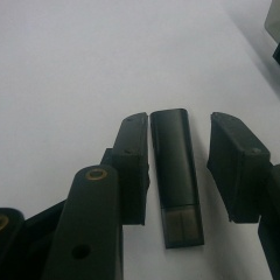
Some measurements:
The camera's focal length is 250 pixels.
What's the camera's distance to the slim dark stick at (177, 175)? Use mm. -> around 101 mm
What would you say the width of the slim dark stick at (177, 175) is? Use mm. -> around 15 mm
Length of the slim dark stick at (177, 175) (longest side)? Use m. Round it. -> around 0.06 m
